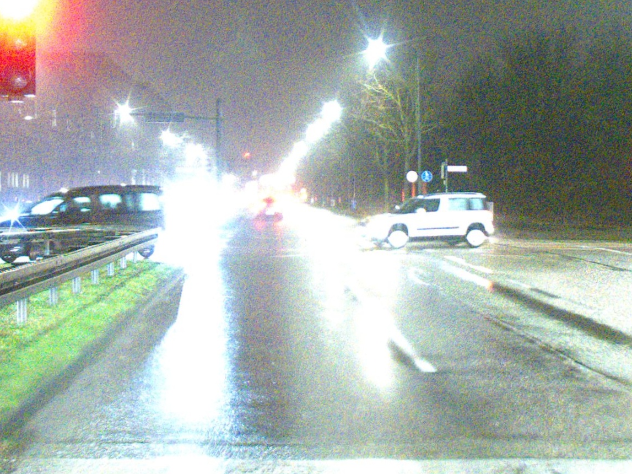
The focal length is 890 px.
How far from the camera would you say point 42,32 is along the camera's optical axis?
8.66 metres

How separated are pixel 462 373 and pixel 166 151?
114 ft

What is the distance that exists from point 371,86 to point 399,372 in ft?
166

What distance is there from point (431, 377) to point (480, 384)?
0.50 metres

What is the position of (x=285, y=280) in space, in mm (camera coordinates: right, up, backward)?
(-589, -803, -17148)

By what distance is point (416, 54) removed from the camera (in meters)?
56.1

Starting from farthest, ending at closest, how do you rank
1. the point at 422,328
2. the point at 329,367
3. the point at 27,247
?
the point at 27,247 > the point at 422,328 > the point at 329,367

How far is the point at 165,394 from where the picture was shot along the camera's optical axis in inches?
287

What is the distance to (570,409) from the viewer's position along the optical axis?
6881 mm

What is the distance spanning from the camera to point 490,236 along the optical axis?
2761cm

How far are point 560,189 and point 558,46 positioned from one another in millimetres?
16936

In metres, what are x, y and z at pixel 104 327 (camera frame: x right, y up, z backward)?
(-2.28, -0.93, -9.57)

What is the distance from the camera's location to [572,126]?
2480 inches

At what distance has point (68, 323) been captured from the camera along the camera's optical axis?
9.46m

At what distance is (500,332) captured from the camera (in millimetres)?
10957

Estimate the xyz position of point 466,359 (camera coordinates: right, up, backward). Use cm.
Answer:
(151, -116, -898)

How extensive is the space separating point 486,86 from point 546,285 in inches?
2408

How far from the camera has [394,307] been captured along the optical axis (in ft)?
43.1

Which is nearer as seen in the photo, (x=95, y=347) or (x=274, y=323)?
(x=95, y=347)

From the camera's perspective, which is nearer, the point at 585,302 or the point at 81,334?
the point at 81,334

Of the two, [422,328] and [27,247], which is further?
[27,247]

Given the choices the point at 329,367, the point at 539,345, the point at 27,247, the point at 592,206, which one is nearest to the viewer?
the point at 329,367

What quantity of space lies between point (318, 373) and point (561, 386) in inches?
83.9
